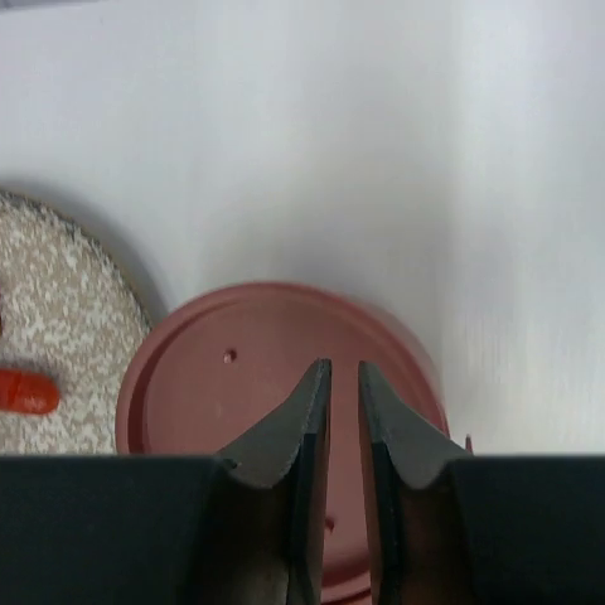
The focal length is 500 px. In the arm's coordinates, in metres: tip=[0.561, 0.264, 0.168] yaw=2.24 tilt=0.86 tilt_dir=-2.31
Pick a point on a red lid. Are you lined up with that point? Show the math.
Red lid: pixel (224, 359)
Where the gripper would land if it went straight down: (368, 352)
Gap right in the picture ≈ -0.063 m
Gap up in the picture ≈ -0.004 m
Picture right, in the arm's axes = (cos(yaw), sin(yaw)) = (cos(2.24), sin(2.24)) = (-0.620, 0.784)
Picture up, in the arm's axes = (-sin(yaw), cos(yaw)) = (-0.784, -0.620)
Move = gap right · picture right + gap up · picture up = -0.063 · (-0.620, 0.784) + (-0.004) · (-0.784, -0.620) = (0.042, -0.047) m
Goal = tip + move = (0.561, 0.264) + (0.042, -0.047) = (0.603, 0.217) m
Distance to move = √(0.042² + (-0.047)²) = 0.063 m
Lined up (within 0.02 m)? 0.063 ≥ 0.02, so no
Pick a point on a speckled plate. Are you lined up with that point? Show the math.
Speckled plate: pixel (76, 322)
Where the gripper would land if it went straight down: (368, 352)
Gap right in the picture ≈ -0.213 m
Gap up in the picture ≈ 0.006 m
Picture right, in the arm's axes = (cos(yaw), sin(yaw)) = (cos(2.24), sin(2.24)) = (-0.620, 0.784)
Picture up, in the arm's axes = (-sin(yaw), cos(yaw)) = (-0.784, -0.620)
Move = gap right · picture right + gap up · picture up = -0.213 · (-0.620, 0.784) + 0.006 · (-0.784, -0.620) = (0.127, -0.171) m
Goal = tip + move = (0.561, 0.264) + (0.127, -0.171) = (0.688, 0.093) m
Distance to move = √(0.127² + (-0.171)²) = 0.213 m
Lined up (within 0.02 m)? 0.213 ≥ 0.02, so no
